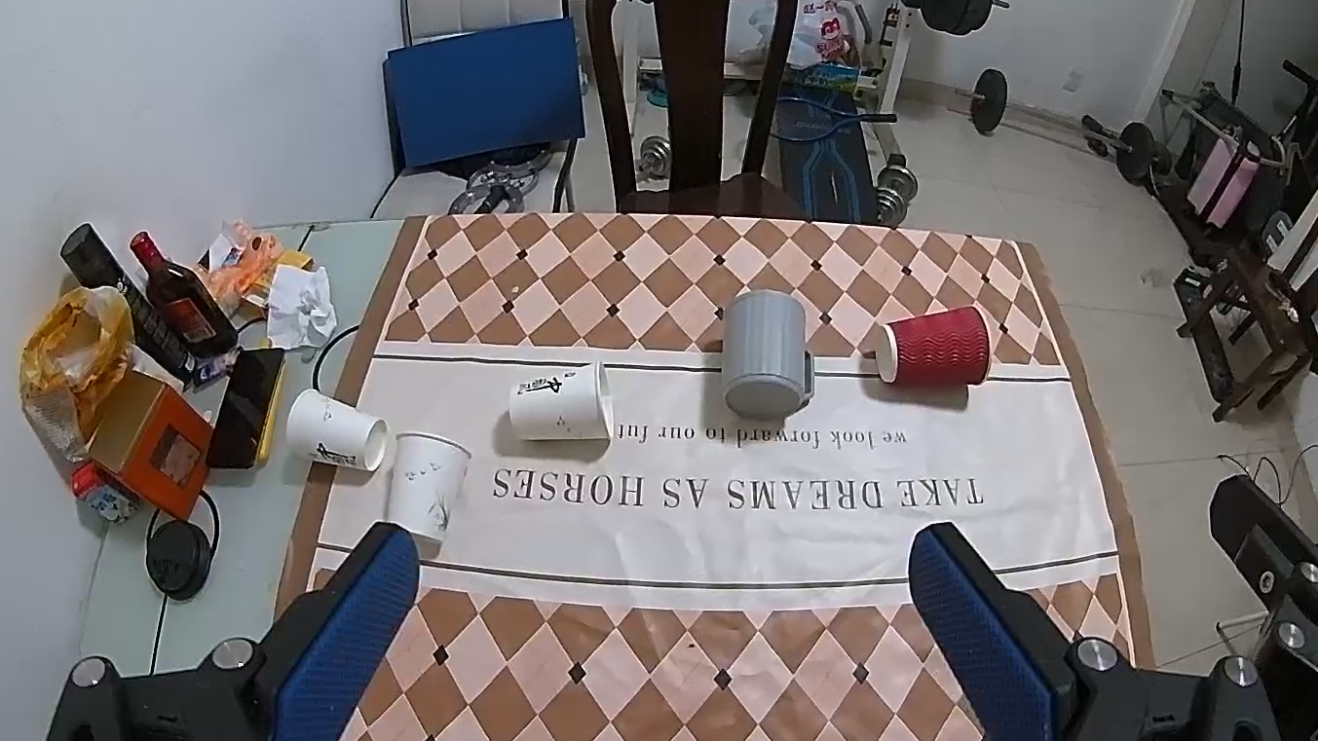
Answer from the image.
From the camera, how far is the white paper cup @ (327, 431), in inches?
Its depth is about 19.0 inches.
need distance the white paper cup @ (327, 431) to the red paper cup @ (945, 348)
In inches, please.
Somewhere around 23.0 inches.
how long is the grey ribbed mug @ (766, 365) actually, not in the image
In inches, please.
Estimated 4.7 inches.
